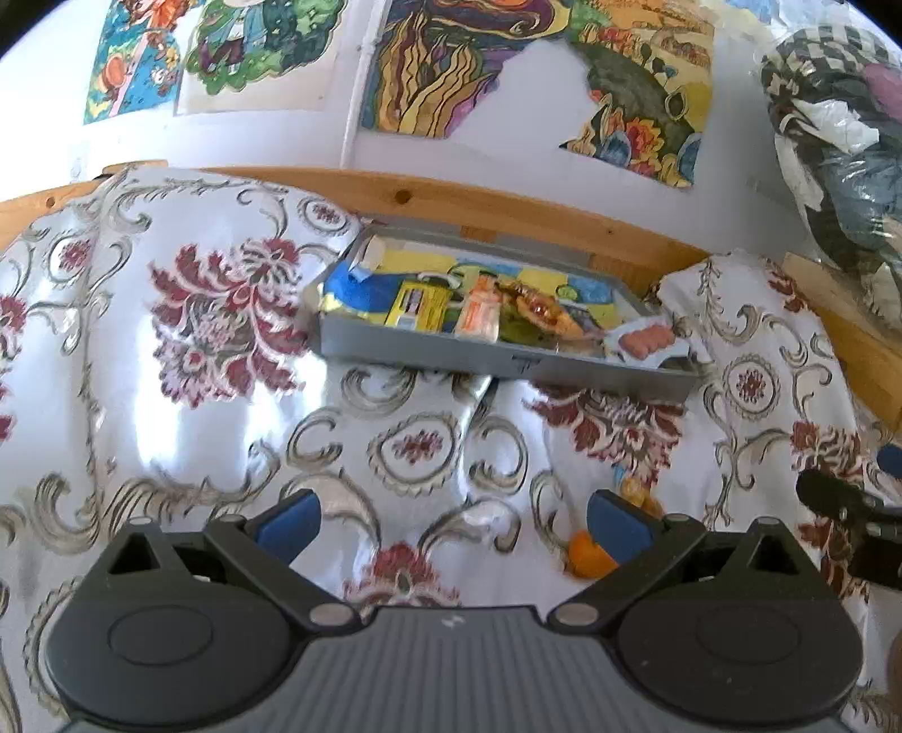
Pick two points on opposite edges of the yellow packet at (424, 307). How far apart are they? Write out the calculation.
Physical size ≈ 4.9 cm
Edges: (394, 301), (444, 312)
Size in the image = √((444 − 394)² + (312 − 301)²) = 51 px
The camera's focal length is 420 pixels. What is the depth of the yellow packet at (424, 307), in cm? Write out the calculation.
Distance from the camera = focal length × physical size ÷ size in the image = 420 × 4.9 ÷ 51 = 40.4 cm
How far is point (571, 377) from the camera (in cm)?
35.0
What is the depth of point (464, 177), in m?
0.55
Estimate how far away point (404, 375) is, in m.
0.35
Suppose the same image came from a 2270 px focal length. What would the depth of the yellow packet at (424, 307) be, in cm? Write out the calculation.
Distance from the camera = focal length × physical size ÷ size in the image = 2270 × 4.9 ÷ 51 = 218.1 cm
